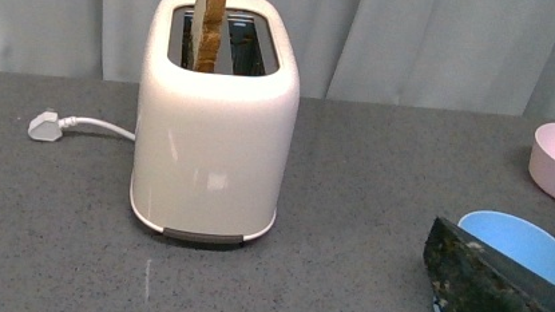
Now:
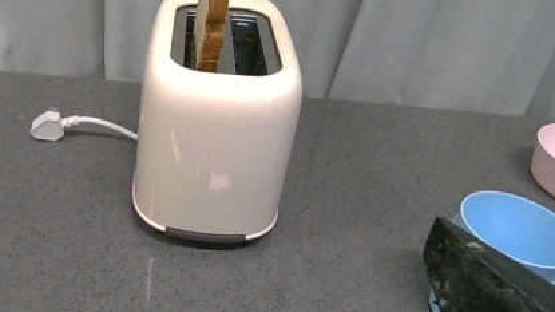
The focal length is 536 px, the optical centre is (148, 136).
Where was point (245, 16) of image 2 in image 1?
[242, 16]
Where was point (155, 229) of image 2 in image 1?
[153, 230]
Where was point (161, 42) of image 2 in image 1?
[158, 42]
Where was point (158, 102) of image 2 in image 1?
[155, 102]
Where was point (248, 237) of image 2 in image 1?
[245, 238]
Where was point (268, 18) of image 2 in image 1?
[265, 18]
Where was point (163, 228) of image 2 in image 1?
[161, 229]
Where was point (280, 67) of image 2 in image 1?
[277, 67]
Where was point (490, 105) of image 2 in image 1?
[488, 104]
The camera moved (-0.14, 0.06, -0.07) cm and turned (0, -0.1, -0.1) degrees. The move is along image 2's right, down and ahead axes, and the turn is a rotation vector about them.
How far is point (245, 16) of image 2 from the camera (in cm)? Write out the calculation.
Same point in image 1: (242, 16)
Lens distortion: small
Without the rotation = (242, 16) rotated by (0, 0.1, 0.1) degrees = (243, 16)
Parallax in x = 243 − 245 = -2 px, too small to triangulate
Depth by eye ≈ 52.0 cm
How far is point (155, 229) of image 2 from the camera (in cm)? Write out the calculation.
Same point in image 1: (153, 230)
Lens distortion: small
Without the rotation = (153, 230) rotated by (0, 0.1, 0.1) degrees = (154, 230)
Parallax in x = 154 − 155 = -1 px, too small to triangulate
Depth by eye ≈ 49.8 cm
